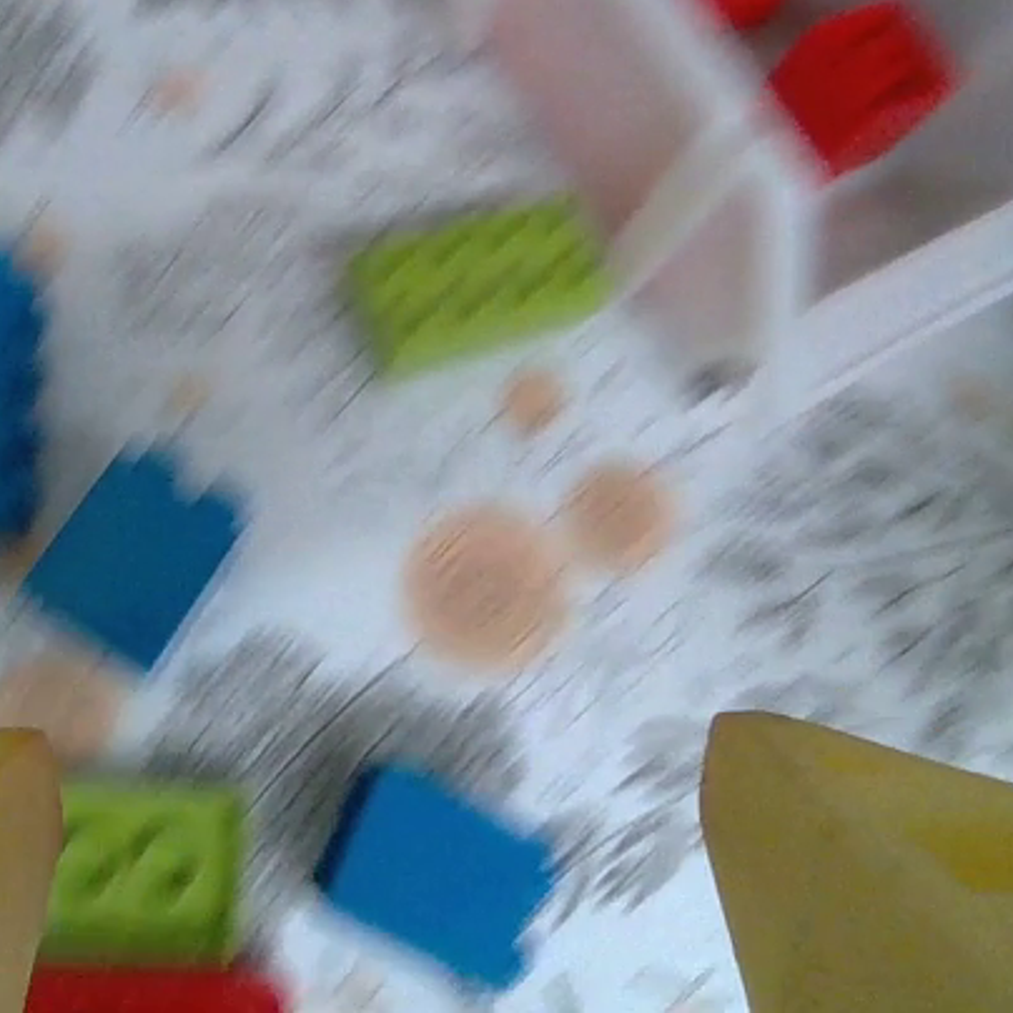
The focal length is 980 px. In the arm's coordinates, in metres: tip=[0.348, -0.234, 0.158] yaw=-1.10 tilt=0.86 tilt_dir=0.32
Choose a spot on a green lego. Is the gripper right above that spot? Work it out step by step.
Green lego: pixel (141, 868)
Spot straight below the gripper: (273, 797)
Error right in the image ≈ -0.027 m
Error up in the image ≈ -0.014 m
Image right, in the arm's axes = (cos(yaw), sin(yaw)) = (cos(-1.10), sin(-1.10)) = (0.454, -0.891)
Image up, in the arm's axes = (-sin(yaw), cos(yaw)) = (0.891, 0.454)
Move = error right × image right + error up × image up = -0.027 × (0.454, -0.891) + (-0.014) × (0.891, 0.454) = (-0.025, 0.018) m
New position = tip + move = (0.348, -0.234) + (-0.025, 0.018) = (0.323, -0.216) m
Distance to move = √((-0.025)² + 0.018²) = 0.031 m
Lined up (within 0.02 m)? 0.031 ≥ 0.02, so no
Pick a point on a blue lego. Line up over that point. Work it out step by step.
Blue lego: pixel (435, 871)
Spot straight below the gripper: (273, 797)
Error right in the image ≈ 0.030 m
Error up in the image ≈ -0.014 m
Image right, in the arm's axes = (cos(yaw), sin(yaw)) = (cos(-1.10), sin(-1.10)) = (0.454, -0.891)
Image up, in the arm's axes = (-sin(yaw), cos(yaw)) = (0.891, 0.454)
Move = error right × image right + error up × image up = 0.030 × (0.454, -0.891) + (-0.014) × (0.891, 0.454) = (0.001, -0.033) m
New position = tip + move = (0.348, -0.234) + (0.001, -0.033) = (0.349, -0.267) m
Distance to move = √(0.001² + (-0.033)²) = 0.033 m
Lined up before the move (within 0.02 m)? 0.033 ≥ 0.02, so no
